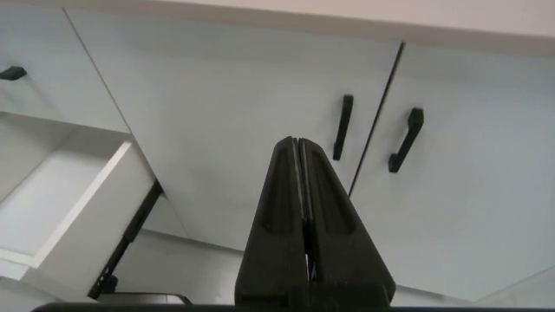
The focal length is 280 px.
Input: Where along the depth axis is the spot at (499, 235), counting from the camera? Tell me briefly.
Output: Estimated at 51.8 cm.
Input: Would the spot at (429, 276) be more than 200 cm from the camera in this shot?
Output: No
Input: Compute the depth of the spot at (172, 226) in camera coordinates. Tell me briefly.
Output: It's 81.2 cm away.
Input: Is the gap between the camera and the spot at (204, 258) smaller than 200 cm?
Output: Yes
